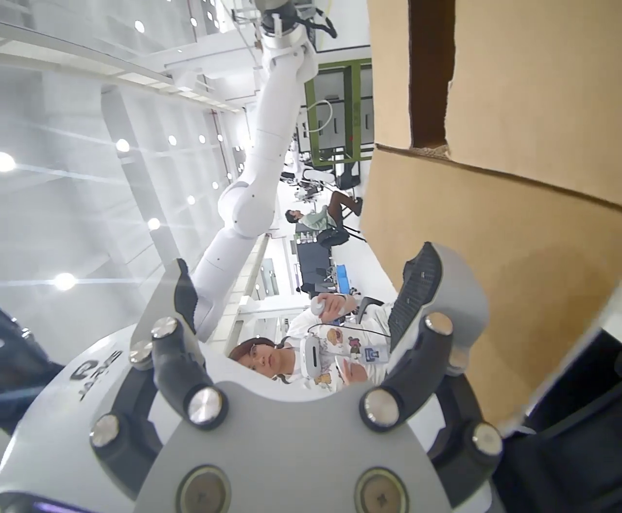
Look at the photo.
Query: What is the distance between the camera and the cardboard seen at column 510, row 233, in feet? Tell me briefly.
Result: Looks like 0.4 ft.
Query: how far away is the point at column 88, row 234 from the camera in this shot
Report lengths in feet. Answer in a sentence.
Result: The depth is 11.3 ft.
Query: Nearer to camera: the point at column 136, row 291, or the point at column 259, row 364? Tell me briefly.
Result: the point at column 259, row 364
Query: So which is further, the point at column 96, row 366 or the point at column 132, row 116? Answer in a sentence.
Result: The point at column 132, row 116 is further.
